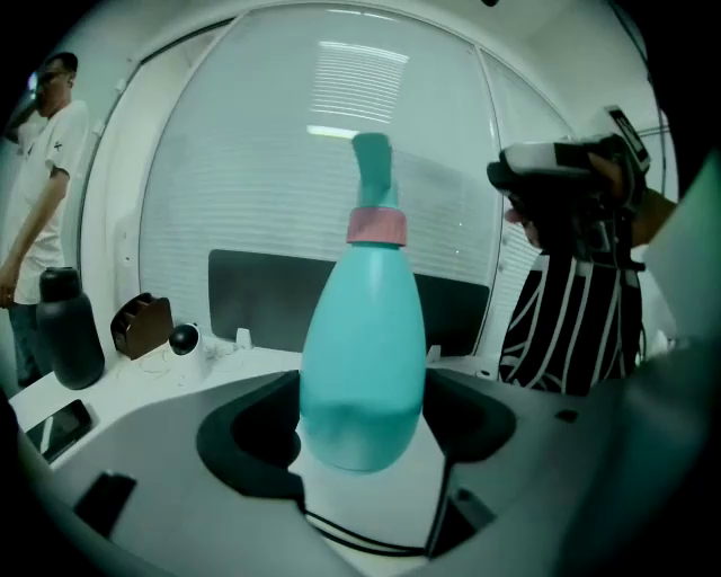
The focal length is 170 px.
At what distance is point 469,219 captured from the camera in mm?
468

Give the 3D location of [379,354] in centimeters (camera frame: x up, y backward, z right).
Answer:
(-2.5, -6.1, 0.7)

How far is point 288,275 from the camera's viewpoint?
385 millimetres

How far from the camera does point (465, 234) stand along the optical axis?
47.6cm

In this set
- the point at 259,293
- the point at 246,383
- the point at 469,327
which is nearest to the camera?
the point at 246,383

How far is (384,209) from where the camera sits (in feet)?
0.228

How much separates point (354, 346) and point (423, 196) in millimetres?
507

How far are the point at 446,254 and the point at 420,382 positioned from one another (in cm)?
49.2

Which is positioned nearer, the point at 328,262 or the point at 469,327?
the point at 328,262

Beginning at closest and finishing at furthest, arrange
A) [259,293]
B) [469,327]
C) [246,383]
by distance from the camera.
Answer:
[246,383]
[259,293]
[469,327]

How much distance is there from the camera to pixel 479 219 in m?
0.473

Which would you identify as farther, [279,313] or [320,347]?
[279,313]

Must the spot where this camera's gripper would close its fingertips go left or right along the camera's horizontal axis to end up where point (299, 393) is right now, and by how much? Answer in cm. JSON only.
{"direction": "left", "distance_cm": 3.8}

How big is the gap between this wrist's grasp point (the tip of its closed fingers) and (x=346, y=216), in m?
0.397

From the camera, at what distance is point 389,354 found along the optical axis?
6.1 centimetres

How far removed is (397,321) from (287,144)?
0.542m

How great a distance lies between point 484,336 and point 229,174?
97.7 centimetres

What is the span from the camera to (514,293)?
1.724ft

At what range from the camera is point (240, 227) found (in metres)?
0.384

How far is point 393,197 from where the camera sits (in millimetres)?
73

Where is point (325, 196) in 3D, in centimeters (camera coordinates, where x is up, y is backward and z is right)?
(23.8, -40.4, -9.2)

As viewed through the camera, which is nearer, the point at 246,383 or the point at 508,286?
the point at 246,383

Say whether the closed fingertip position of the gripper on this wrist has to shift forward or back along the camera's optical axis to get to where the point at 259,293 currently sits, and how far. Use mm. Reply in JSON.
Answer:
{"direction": "forward", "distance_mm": 273}

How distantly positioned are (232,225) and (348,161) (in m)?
0.356

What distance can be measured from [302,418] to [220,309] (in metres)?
0.458

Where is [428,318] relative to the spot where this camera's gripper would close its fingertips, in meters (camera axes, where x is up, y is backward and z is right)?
(-0.032, -0.349, 0.185)

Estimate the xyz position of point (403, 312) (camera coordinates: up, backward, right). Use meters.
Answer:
(-0.010, -0.066, 0.017)
